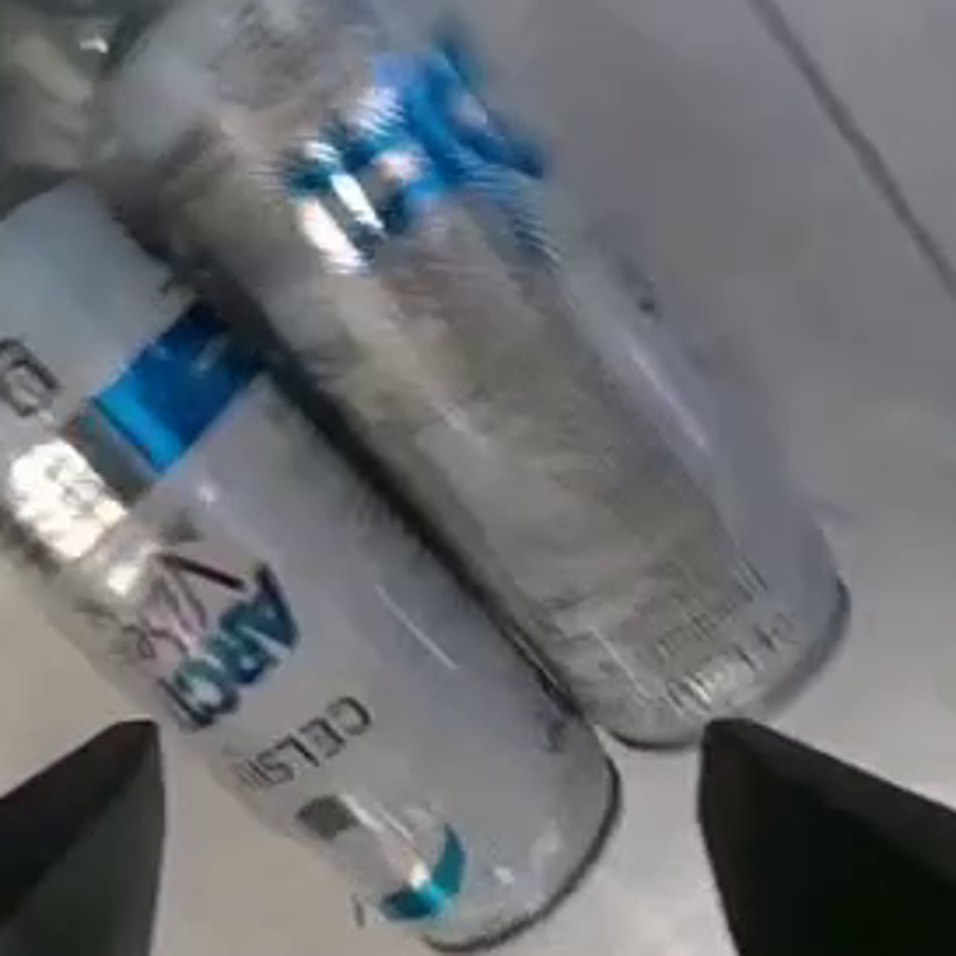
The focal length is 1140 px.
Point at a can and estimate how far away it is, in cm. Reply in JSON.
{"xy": [229, 572], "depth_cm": 18.1}
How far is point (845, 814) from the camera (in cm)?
8.2
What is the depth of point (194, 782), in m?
0.268
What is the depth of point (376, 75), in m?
0.169
